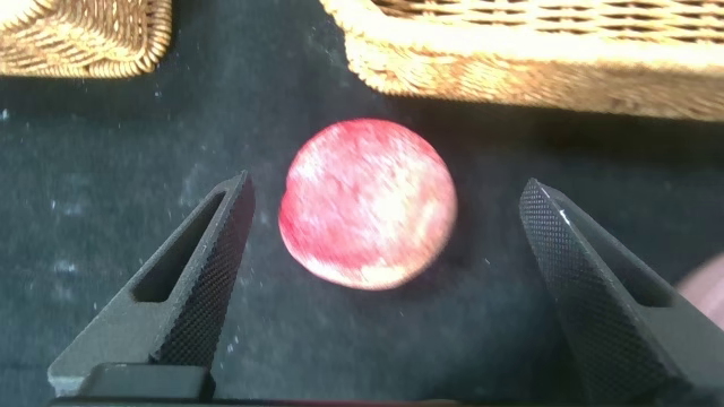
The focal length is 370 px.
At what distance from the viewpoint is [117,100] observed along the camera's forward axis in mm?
194

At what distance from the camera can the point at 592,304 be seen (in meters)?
0.088

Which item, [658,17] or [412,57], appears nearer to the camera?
[412,57]

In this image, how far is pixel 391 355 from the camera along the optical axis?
187 millimetres

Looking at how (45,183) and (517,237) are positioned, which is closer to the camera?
(517,237)

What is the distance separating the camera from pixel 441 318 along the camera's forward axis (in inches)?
7.21

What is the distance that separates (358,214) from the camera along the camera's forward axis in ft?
0.388

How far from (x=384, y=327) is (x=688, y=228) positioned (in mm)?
149

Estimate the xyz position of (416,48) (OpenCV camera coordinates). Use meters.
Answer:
(0.018, -0.049, 0.113)

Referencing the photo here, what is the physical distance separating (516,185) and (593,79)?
0.190 ft

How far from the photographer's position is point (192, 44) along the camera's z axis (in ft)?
0.613

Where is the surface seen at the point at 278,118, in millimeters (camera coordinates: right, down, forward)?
(-41, -45, 185)

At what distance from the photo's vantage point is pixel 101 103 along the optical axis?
0.195 meters

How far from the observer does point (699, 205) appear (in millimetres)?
166

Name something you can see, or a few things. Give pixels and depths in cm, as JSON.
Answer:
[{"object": "red-pink fruit", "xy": [368, 202], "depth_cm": 11.8}]

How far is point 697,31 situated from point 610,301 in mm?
155

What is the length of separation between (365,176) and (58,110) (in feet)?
0.621
